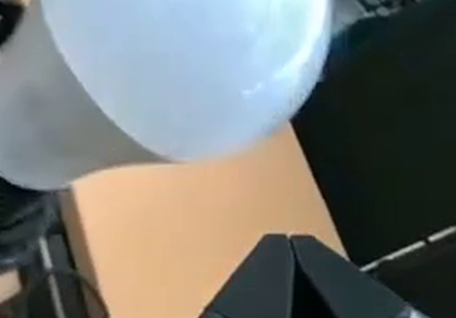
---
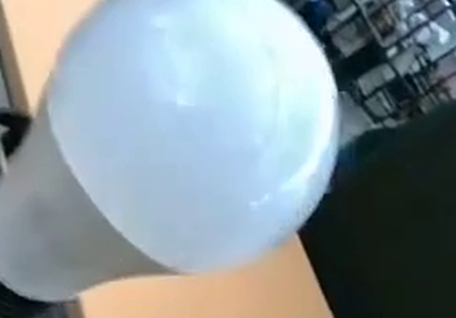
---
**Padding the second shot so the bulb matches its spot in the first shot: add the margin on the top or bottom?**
bottom

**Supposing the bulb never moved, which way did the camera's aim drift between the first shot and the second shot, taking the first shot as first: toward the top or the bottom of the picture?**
the top

